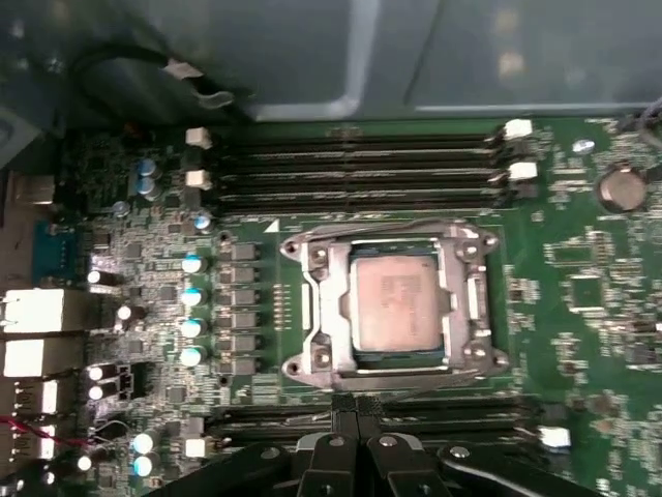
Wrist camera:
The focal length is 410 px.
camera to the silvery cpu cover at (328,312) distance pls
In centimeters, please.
I'd say 18.4cm.
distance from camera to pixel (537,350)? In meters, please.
0.188m, roughly.
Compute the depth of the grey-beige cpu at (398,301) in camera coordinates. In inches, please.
The camera is 7.2in from the grey-beige cpu at (398,301).
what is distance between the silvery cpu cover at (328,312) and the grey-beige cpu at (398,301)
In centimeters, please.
It's about 3.2cm.
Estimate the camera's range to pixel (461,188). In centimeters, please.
Approximately 19.7cm.
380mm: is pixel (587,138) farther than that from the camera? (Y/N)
N
